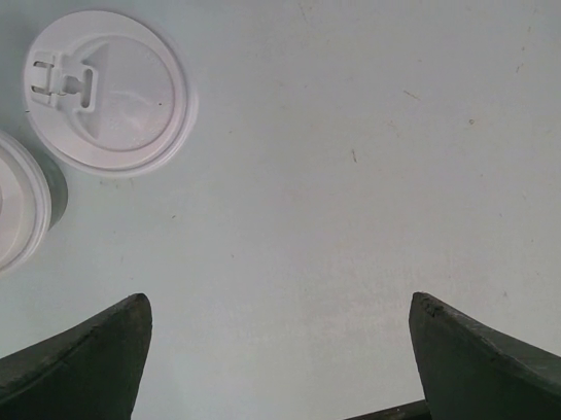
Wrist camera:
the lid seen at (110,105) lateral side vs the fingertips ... Left.
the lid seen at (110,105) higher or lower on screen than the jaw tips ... Higher.
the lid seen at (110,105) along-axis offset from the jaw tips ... 13 centimeters.
